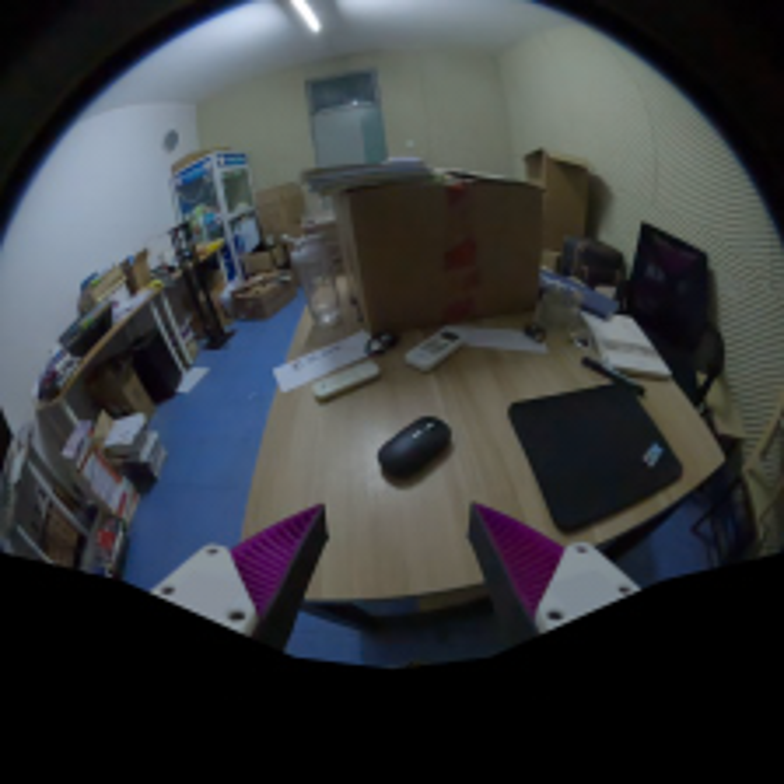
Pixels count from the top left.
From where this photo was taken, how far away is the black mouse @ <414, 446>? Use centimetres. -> 36.6 cm.
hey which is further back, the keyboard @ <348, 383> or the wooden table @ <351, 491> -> The keyboard.
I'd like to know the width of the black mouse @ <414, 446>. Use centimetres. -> 5.7 cm.
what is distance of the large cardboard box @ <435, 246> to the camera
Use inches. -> 20.7 in.
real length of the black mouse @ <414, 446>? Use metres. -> 0.102 m.
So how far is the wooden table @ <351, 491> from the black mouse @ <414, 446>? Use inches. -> 3.8 in.
